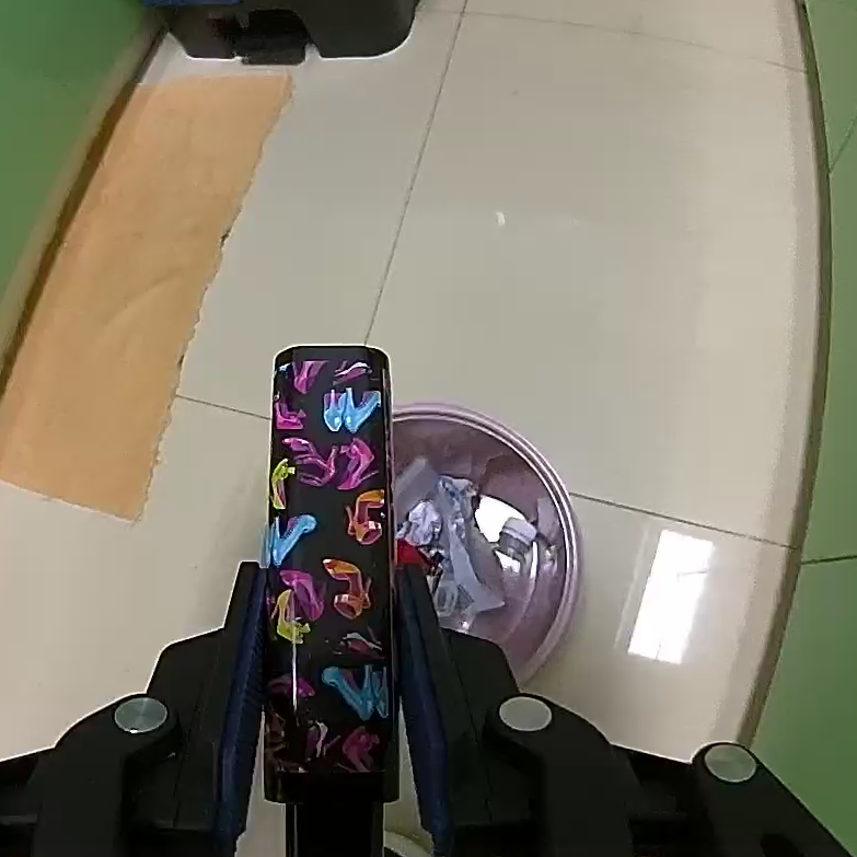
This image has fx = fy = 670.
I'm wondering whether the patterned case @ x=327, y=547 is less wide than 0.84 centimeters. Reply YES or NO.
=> NO
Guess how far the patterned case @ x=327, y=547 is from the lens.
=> Depth: 112 millimeters.
